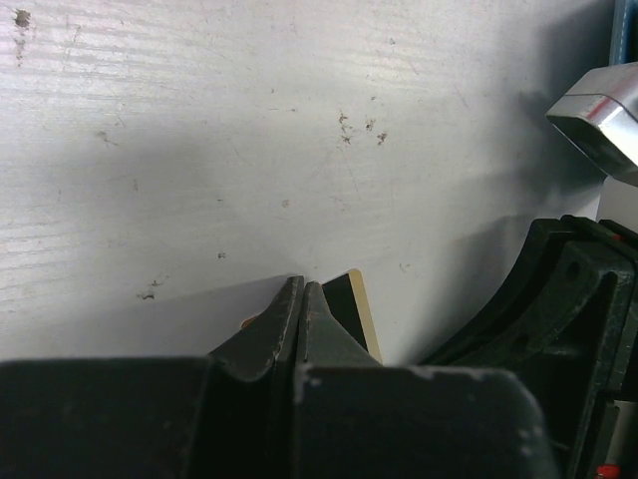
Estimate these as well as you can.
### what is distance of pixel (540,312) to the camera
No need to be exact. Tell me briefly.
Roughly 0.15 m from the viewpoint.

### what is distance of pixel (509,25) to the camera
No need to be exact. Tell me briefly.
Roughly 0.17 m from the viewpoint.

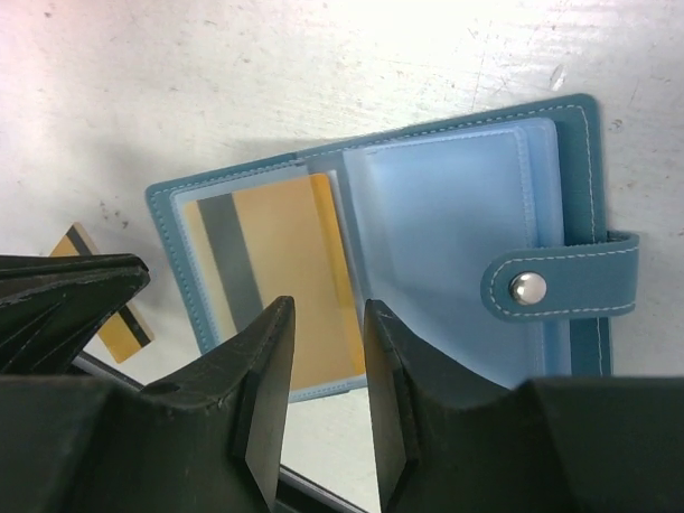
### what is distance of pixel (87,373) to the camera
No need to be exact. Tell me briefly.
Roughly 0.32 m from the viewpoint.

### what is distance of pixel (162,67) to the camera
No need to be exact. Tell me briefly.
Roughly 0.19 m from the viewpoint.

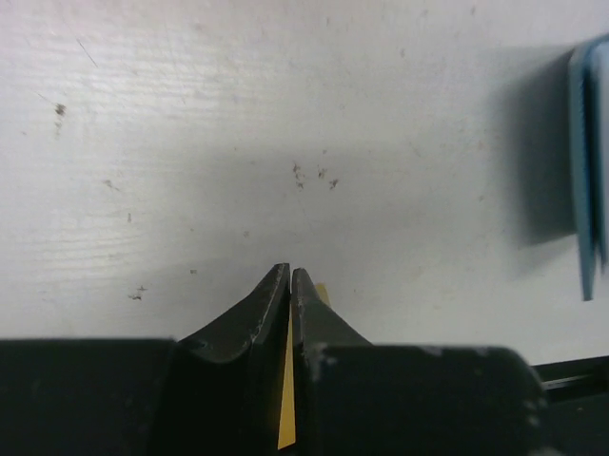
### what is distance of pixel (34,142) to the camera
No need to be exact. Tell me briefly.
Roughly 0.14 m from the viewpoint.

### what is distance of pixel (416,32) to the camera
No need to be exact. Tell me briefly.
Roughly 0.17 m from the viewpoint.

